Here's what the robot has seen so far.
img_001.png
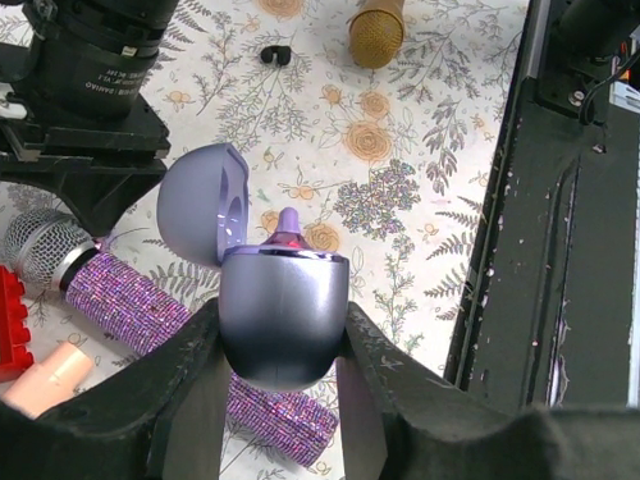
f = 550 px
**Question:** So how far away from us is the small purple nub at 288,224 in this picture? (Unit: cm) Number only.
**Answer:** 12.9

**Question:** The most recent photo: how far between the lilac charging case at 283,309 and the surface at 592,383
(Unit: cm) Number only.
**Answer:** 38.1

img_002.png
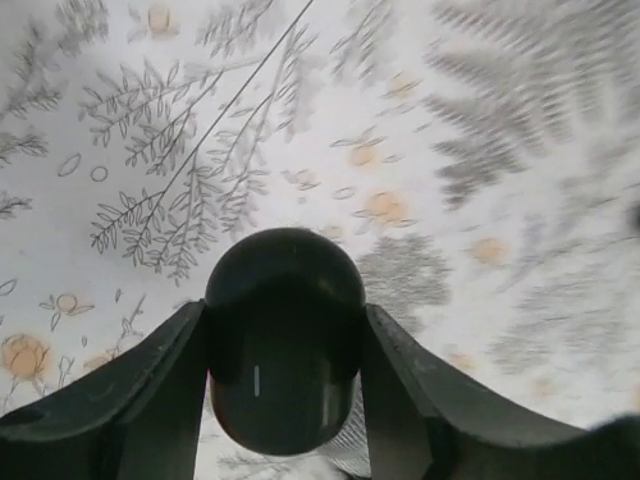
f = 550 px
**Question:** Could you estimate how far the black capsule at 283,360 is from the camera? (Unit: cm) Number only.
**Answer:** 12.9

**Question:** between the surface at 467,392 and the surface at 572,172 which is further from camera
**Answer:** surface at 572,172

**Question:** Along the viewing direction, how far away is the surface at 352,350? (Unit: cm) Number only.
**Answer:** 13.5

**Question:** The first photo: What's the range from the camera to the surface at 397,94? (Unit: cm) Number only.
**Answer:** 50.2

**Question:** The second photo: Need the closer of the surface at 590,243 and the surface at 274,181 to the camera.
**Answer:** surface at 274,181

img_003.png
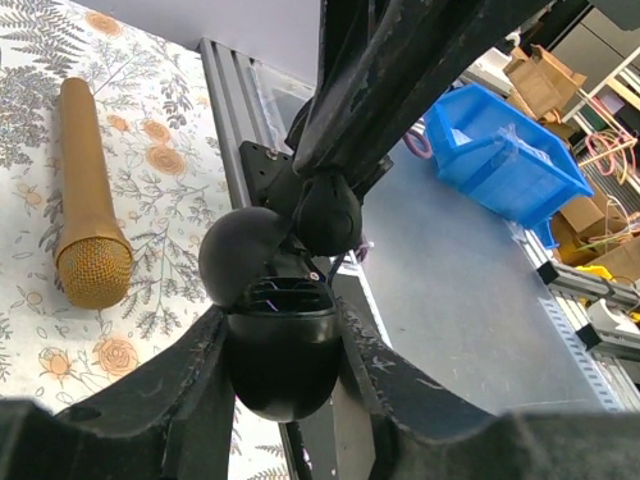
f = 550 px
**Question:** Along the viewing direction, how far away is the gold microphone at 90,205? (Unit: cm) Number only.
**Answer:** 36.9

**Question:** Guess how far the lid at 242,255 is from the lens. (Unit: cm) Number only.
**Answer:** 11.5

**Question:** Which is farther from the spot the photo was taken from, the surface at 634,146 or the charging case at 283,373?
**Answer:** surface at 634,146

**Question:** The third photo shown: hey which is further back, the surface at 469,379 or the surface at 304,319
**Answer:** surface at 469,379

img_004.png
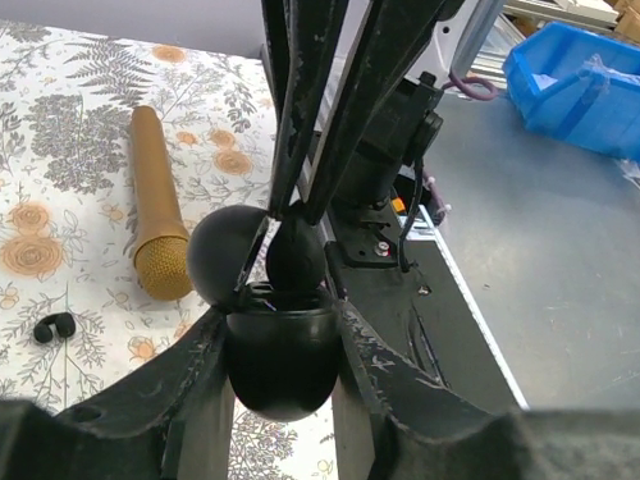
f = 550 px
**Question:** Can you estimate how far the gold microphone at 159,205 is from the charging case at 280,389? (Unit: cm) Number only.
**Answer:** 35.2

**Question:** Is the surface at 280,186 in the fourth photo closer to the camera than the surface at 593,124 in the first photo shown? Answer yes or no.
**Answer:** Yes

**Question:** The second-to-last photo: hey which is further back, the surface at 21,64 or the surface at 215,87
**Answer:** surface at 215,87

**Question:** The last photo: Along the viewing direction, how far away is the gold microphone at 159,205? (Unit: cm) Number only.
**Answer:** 43.2

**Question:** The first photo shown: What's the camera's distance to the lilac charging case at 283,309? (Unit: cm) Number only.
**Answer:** 10.5

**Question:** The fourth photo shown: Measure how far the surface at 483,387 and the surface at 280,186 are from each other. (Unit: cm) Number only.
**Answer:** 35.8

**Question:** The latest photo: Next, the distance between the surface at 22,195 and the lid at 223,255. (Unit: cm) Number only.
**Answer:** 40.7

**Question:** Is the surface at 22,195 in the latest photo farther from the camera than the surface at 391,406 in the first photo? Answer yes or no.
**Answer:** Yes

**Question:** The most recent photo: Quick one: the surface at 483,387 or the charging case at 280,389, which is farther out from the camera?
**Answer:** surface at 483,387

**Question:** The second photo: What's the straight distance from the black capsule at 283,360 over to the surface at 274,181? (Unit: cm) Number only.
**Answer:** 11.4

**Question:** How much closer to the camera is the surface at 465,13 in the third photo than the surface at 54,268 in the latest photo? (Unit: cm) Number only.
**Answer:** 27.6

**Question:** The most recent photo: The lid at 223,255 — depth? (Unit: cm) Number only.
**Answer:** 10.8

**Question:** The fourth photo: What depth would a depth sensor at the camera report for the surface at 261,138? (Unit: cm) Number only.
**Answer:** 60.6

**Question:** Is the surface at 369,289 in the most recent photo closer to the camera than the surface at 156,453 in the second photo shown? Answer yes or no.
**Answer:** No

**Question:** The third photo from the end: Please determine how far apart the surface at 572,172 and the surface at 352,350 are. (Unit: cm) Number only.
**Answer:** 18.5

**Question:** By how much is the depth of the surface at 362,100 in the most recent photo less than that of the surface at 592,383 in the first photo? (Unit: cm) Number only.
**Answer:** 28.1

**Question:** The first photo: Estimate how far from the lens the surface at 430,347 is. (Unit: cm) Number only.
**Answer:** 40.1

